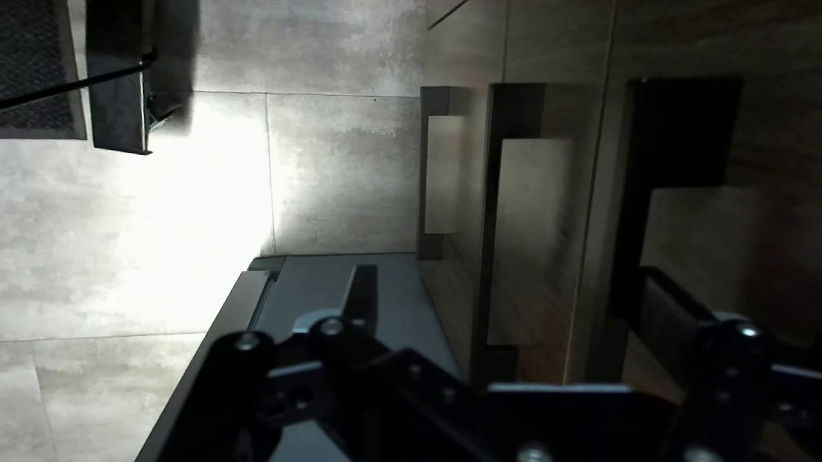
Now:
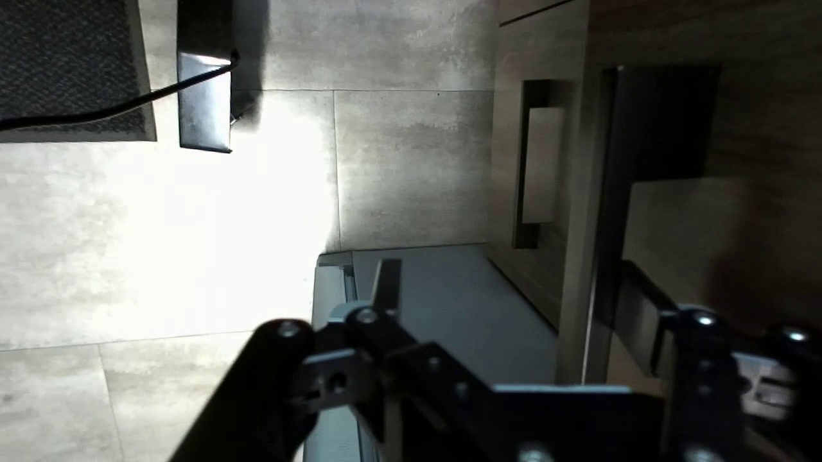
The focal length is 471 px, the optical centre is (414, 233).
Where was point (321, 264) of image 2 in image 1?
[251, 268]
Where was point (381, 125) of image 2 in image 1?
[316, 129]
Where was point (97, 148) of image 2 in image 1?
[27, 145]
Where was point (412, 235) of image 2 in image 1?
[350, 241]
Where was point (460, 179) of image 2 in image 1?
[399, 186]
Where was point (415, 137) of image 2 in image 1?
[351, 142]
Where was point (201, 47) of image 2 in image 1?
[109, 46]
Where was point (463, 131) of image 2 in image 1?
[402, 138]
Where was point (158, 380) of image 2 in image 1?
[90, 379]
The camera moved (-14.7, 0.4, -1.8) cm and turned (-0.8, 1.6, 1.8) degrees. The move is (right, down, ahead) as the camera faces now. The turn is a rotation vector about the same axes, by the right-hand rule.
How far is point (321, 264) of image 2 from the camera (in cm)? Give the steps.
In image 1: (251, 268)
Lens distortion: small
Without the rotation = (251, 268) rotated by (0.8, -1.6, -1.8) degrees = (237, 267)
Shift in x = 237 - 321 = -84 px
Pixels from centre = 237 - 414 = -177 px
Depth = (focal length * move right - pixels from centre * move ahead) / shift = (471 * (-14.7) - (-177) * (-1.8)) / (-84) = (-6923.7 - 318.6) / (-84) = -7242.3 / (-84) = 86.2 cm
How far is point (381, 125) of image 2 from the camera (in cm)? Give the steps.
In image 1: (316, 129)
Lens distortion: small
Without the rotation = (316, 129) rotated by (0.8, -1.6, -1.8) degrees = (298, 125)
Shift in x = 298 - 381 = -83 px
Pixels from centre = 298 - 414 = -116 px
Depth = (focal length * move right - pixels from centre * move ahead) / shift = (471 * (-14.7) - (-116) * (-1.8)) / (-83) = (-6923.7 - 208.8) / (-83) = -7132.5 / (-83) = 85.9 cm
